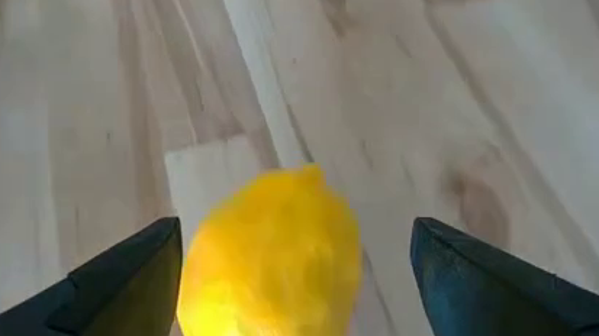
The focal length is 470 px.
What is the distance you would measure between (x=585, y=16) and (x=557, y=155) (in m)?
0.08

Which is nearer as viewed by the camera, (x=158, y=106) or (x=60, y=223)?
(x=60, y=223)

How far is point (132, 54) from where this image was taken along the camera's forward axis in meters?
0.21

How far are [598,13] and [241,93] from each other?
17.4 cm

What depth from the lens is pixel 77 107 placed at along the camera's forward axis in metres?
0.19

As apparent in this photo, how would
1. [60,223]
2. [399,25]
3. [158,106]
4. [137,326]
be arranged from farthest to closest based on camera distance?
[399,25] → [158,106] → [60,223] → [137,326]

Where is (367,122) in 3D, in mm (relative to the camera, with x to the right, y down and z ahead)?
(27, -19, 196)

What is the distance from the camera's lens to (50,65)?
0.661 feet

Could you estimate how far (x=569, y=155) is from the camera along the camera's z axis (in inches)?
7.62

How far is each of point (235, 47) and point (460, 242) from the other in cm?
15.0

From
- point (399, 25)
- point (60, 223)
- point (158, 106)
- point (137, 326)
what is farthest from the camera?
point (399, 25)

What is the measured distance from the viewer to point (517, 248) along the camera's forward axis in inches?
6.85

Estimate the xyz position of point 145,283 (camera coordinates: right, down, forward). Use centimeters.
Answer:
(-2.6, 2.0, 7.9)

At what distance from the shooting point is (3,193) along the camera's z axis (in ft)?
0.56

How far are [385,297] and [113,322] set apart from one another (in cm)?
11.4

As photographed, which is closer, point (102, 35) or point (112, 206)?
point (112, 206)

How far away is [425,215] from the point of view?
0.18 meters

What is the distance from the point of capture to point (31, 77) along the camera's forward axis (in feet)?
0.65

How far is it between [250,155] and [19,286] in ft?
0.31

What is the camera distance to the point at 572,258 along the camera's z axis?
0.17 meters

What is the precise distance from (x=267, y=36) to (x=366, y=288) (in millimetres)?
120

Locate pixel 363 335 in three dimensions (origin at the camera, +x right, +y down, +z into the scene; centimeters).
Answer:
(2.0, 5.5, 15.6)

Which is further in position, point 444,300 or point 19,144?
point 19,144
